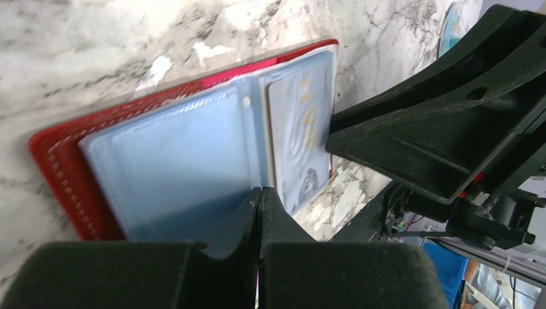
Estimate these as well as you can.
Query: Would taping a card over the left half of the image leave the red card holder at (57, 156) mostly uncovered?
Result: No
Query: Starting at the middle of the photo, does the path to the red card holder at (57, 156) head towards or away from the left border?
Result: Towards
